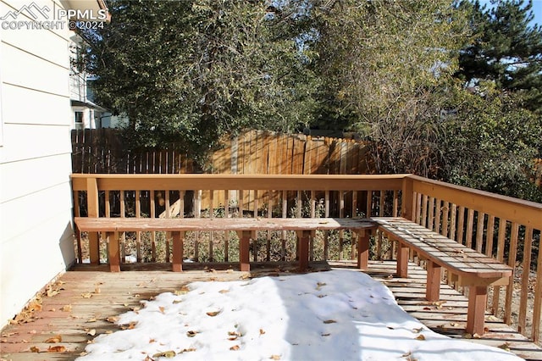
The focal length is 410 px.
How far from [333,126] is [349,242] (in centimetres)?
989

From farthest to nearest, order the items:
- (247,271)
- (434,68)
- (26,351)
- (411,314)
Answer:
(434,68) > (247,271) > (411,314) > (26,351)

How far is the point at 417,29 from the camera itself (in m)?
7.25

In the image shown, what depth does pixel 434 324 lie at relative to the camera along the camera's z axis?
296cm

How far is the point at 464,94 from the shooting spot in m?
7.64

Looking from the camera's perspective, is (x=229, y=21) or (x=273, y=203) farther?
(x=273, y=203)

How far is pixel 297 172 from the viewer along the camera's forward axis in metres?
7.97

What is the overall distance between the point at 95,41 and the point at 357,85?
4645 millimetres

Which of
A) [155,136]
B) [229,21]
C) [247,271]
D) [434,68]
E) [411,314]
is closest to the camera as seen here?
[411,314]

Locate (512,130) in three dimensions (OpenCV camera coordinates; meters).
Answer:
(3.98, -0.81, 6.70)

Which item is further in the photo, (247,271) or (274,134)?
(274,134)

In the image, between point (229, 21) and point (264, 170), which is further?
point (264, 170)

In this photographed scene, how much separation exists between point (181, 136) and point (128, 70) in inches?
52.9

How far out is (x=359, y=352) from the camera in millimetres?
2420

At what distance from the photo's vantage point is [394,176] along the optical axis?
14.8ft

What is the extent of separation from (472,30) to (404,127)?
662 centimetres

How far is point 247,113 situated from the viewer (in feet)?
22.7

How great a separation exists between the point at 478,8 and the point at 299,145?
30.2ft

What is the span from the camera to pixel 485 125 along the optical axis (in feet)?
21.7

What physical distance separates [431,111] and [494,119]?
100 cm

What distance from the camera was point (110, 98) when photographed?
6.95 metres

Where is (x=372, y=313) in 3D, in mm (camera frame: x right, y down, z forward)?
(740, 976, 2980)

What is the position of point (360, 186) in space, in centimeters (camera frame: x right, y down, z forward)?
(98, 6, 445)
